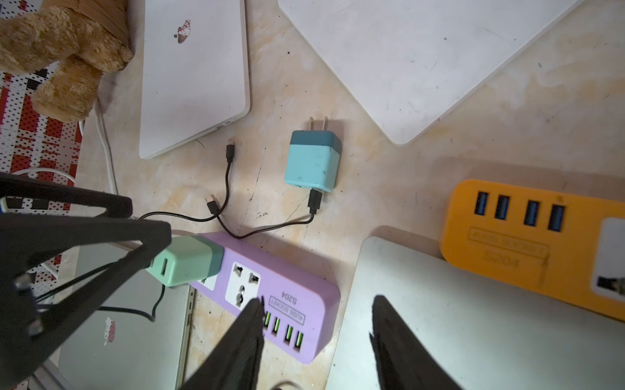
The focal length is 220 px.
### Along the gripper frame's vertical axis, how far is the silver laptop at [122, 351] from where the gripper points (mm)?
227 mm down

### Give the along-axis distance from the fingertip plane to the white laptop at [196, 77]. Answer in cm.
about 25.6 cm

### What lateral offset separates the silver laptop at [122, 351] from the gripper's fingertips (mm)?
263 mm left

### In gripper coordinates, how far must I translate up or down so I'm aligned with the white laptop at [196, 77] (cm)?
8.5 cm up

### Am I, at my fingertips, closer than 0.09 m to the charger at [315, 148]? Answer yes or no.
no

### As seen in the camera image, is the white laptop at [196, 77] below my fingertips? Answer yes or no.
no

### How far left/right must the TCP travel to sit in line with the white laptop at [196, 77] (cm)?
15.8 cm left

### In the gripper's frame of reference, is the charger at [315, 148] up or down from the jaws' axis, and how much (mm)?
37 mm up

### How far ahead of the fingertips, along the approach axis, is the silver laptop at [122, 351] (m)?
about 0.111 m

